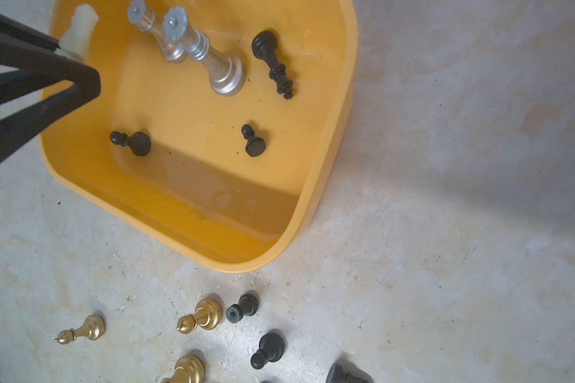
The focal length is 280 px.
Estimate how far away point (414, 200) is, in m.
0.186
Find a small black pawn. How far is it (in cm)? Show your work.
Pixel: (273, 346)
Edge pixels: (260, 369), (278, 334)
Size in pixels = sqrt((278 - 260)^2 + (369 - 334)^2) = 39 px
Real size ≈ 2.8 cm
Depth = focal length * real size / size in pixels = 280 * 2.8 / 39 = 20.1 cm
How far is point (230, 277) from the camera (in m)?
0.243
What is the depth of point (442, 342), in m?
0.183
